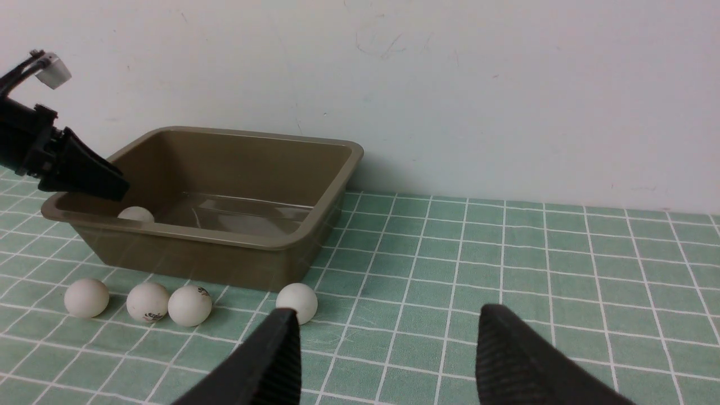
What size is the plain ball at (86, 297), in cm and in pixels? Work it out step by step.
Real span ~ 3.9 cm
Endpoints: (86, 278), (86, 318)
Span in pixels = 318 - 278 = 40 px
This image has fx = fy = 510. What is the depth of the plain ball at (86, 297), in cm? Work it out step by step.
Depth = focal length * real span / span in pixels = 510 * 3.9 / 40 = 49.7 cm
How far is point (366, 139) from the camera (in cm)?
67.3
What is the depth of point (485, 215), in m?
0.646
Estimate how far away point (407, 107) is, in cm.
63.4
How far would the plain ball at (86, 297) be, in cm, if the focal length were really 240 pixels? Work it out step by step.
Depth = focal length * real span / span in pixels = 240 * 3.9 / 40 = 23.4 cm
